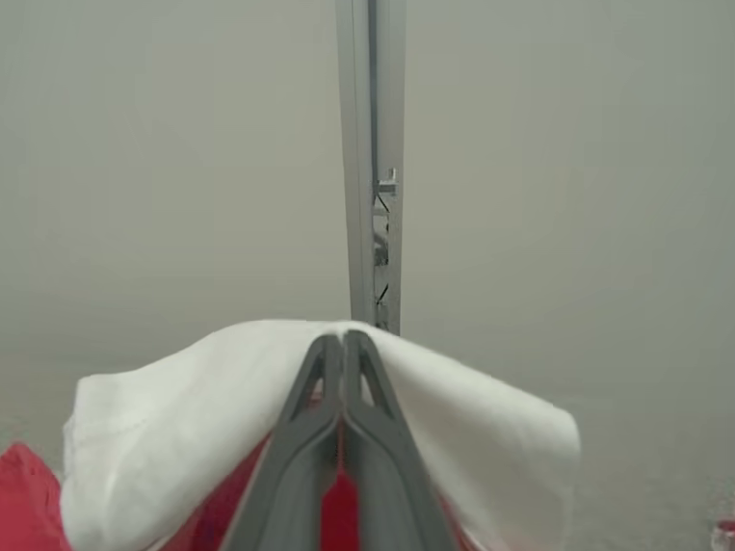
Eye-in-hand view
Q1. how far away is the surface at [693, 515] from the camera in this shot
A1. It's roughly 0.284 m from the lens.

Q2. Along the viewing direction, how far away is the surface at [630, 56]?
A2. 0.529 m from the camera.

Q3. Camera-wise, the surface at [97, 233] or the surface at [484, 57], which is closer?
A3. Closer: the surface at [484, 57]

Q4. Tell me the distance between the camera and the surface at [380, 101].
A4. 0.585 m from the camera.

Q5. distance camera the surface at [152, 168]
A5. 0.635 m or so.

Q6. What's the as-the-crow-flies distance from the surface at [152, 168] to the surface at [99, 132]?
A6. Somewhere around 0.086 m.

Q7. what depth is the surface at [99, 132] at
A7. It's 0.623 m away.

